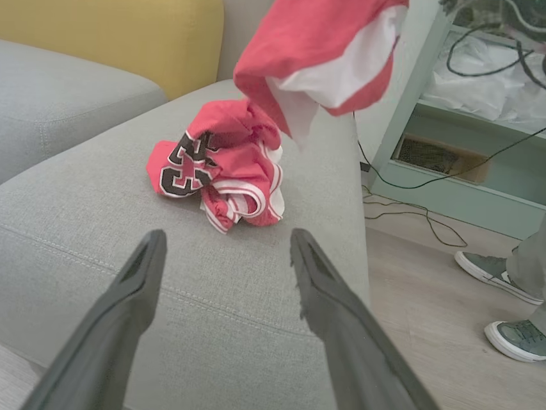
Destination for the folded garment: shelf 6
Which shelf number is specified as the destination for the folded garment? Shelf 6.
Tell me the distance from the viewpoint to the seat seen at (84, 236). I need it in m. 0.357 m
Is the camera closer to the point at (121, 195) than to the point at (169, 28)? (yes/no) Yes
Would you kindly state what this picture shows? The picture shows a gripper positioned over a light grey upholstered seat on which a crumpled red and white garment lies.
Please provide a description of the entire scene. A crumpled red and white garment with black lettering rests on a light grey upholstered surface between two dark gripper fingers, and another piece of red and white fabric appears above it. A yellow cushion is visible at the upper left. On the right, there are pale green shelves, loose dark cables on a wooden floor, and the feet of a person wearing green shoes with white soles.
